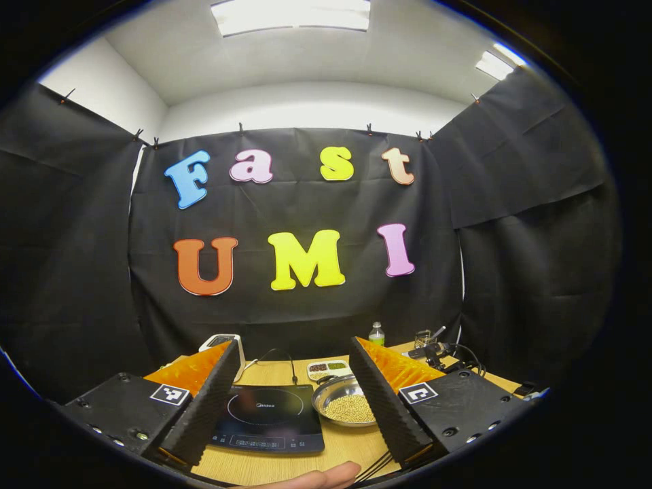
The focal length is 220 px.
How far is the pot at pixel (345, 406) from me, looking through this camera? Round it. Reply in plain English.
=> Along the camera's viewing axis, the pot at pixel (345, 406) is 0.40 m out.
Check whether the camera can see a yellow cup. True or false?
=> false
